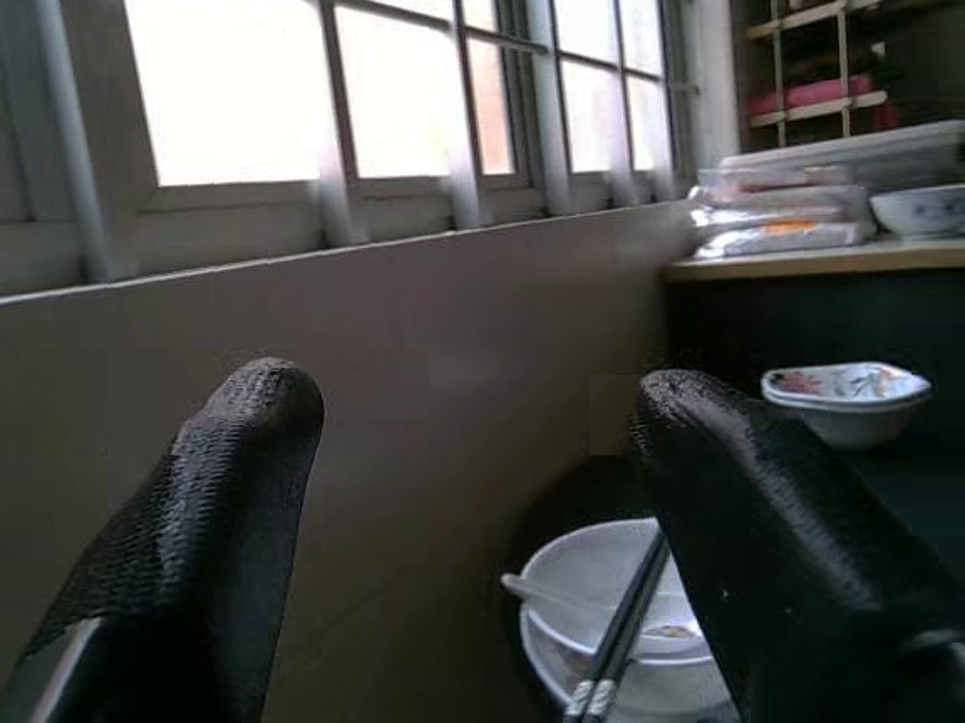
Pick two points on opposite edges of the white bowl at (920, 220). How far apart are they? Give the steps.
Real size ≈ 5.7 cm
Edge pixels: (917, 190), (923, 237)
Apparent size = √((923 - 917)² + (237 - 190)²) = 47 px
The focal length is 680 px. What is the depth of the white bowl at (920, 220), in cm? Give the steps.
Depth = focal length · real size / apparent size = 680 · 5.7 / 47 = 82.5 cm
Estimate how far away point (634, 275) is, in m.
0.832
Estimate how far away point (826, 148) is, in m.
1.019
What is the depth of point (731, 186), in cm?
95.6
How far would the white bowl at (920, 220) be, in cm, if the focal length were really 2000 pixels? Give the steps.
Depth = focal length · real size / apparent size = 2000 · 5.7 / 47 = 242.6 cm
